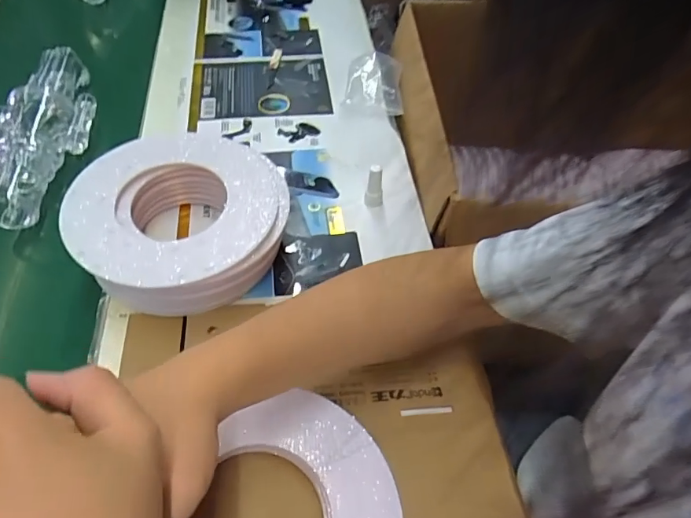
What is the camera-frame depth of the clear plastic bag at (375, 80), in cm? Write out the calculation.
Edges: (374, 51), (374, 116)
Actual size across the view ≈ 9.1 cm
Size in pixels = 116 − 51 = 65 px
Focal length ≈ 470 px
Distance = focal length × actual size ÷ size in pixels = 470 × 9.1 ÷ 65 = 65.8 cm
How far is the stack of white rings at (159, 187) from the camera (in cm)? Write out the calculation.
Edges: (58, 225), (286, 225)
Actual size across the view ≈ 22.4 cm
Size in pixels = 286 − 58 = 228 px
Distance = focal length × actual size ÷ size in pixels = 470 × 22.4 ÷ 228 = 46.2 cm
